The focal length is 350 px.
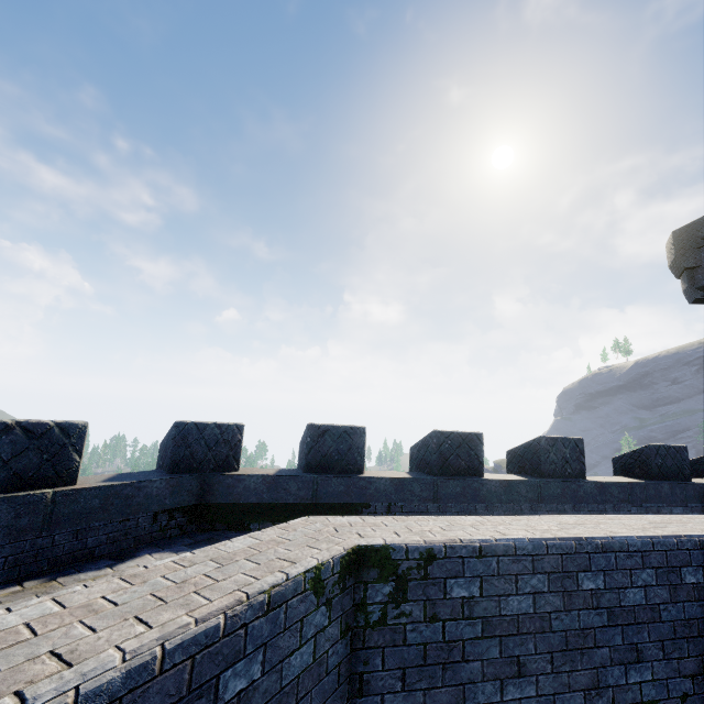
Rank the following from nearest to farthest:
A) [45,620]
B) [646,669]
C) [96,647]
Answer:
[96,647] < [45,620] < [646,669]

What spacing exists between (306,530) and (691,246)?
64.9 ft

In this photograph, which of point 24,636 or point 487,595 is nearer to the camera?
point 24,636

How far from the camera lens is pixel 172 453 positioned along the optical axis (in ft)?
21.7

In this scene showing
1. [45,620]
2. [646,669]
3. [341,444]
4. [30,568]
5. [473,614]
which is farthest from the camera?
[341,444]

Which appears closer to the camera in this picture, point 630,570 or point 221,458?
point 630,570

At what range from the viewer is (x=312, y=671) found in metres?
2.77

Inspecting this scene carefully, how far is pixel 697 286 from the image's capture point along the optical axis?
48.4 feet

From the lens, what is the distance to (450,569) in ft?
11.8

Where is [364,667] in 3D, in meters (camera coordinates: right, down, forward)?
(0.12, 2.91, 3.25)

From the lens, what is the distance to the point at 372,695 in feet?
10.6

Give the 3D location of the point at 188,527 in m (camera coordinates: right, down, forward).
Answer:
(-3.01, 3.23, 6.48)

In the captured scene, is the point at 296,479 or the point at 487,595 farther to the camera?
the point at 296,479

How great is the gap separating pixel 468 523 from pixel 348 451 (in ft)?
12.4

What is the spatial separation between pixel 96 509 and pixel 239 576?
402 cm

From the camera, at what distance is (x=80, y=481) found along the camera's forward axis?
546 cm

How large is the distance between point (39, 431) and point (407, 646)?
17.5 ft

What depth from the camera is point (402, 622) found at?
11.1 feet

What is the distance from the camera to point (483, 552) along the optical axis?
370 centimetres

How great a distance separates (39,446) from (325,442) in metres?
4.76

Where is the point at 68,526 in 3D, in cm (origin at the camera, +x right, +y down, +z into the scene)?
(-395, 243, 491)

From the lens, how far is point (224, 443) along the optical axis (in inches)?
283

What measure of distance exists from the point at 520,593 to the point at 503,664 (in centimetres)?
68
